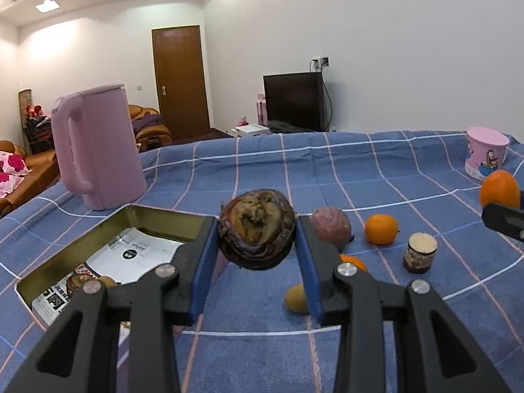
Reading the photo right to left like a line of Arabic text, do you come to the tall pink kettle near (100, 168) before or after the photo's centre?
After
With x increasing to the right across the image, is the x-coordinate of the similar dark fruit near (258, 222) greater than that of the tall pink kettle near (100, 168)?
Yes
